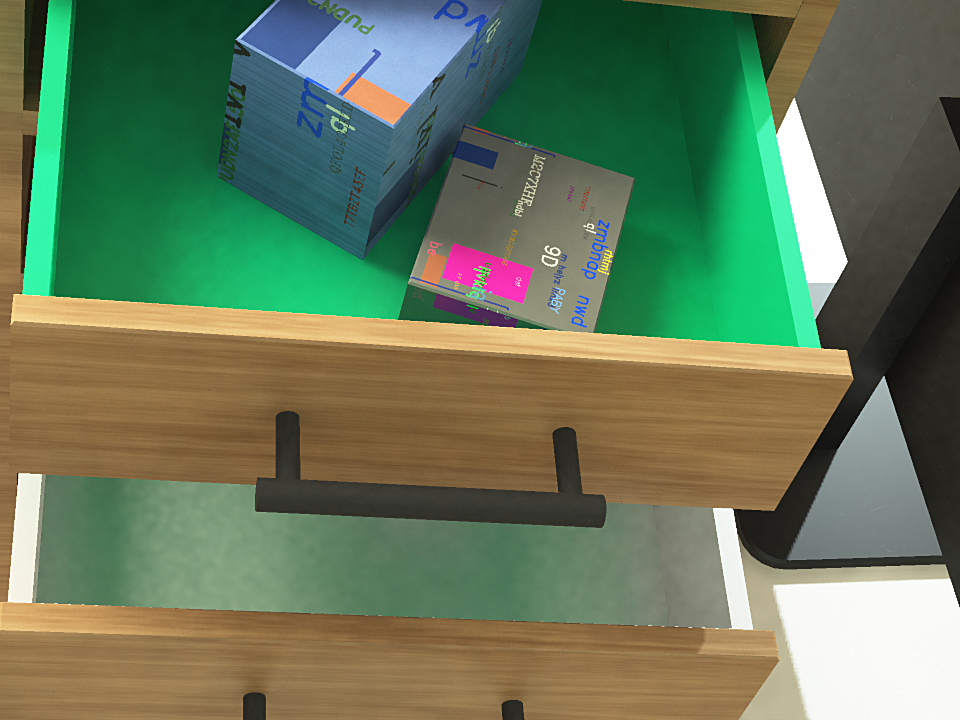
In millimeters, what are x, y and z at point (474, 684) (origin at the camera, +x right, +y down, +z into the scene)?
(-2, 115, 688)

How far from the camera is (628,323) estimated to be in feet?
2.427

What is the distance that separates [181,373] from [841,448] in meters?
0.724

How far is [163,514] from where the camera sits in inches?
30.21

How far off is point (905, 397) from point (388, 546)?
48.6 cm

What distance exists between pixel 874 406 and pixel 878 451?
0.036 metres

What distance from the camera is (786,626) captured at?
117.8 centimetres

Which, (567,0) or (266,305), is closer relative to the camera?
(266,305)

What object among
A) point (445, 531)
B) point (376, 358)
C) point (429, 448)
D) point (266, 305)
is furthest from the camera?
point (445, 531)

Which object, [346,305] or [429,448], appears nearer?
[429,448]

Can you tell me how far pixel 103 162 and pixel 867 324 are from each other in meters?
0.563

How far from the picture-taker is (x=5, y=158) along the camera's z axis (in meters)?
0.767

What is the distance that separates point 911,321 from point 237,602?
538 millimetres

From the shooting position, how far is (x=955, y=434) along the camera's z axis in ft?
3.622

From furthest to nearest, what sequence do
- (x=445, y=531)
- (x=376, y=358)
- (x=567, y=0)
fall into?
(x=567, y=0), (x=445, y=531), (x=376, y=358)

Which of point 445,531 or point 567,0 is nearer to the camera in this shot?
point 445,531

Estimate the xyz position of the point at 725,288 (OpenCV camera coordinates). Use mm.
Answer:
(94, -27, 741)

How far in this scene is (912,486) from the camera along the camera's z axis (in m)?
1.247

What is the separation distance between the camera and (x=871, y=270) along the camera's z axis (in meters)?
1.148

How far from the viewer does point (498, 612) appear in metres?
0.771

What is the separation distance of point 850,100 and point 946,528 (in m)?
0.290

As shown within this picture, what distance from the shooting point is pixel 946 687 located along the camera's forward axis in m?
1.175

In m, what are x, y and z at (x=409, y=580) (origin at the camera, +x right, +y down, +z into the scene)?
(-0.028, 0.088, 0.772)
